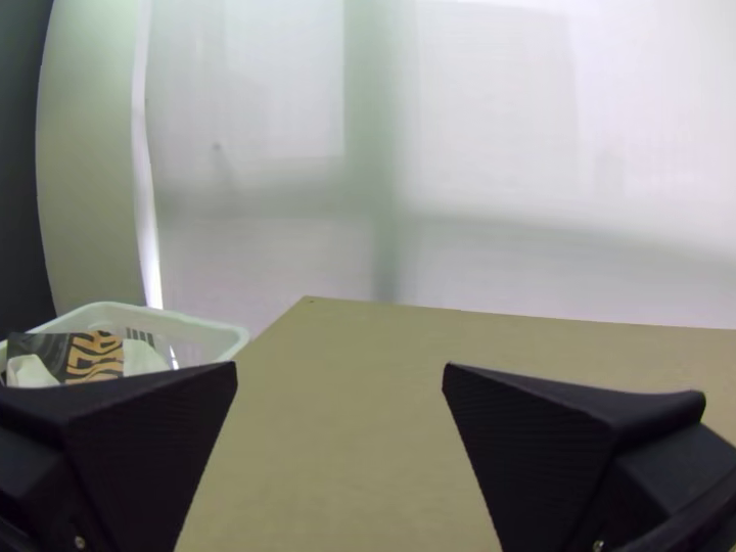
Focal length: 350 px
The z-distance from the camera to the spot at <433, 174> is 581 mm.
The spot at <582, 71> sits 465 mm from the camera.
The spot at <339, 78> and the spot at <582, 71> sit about 442 mm from each other.
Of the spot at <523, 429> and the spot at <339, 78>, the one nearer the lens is the spot at <523, 429>.
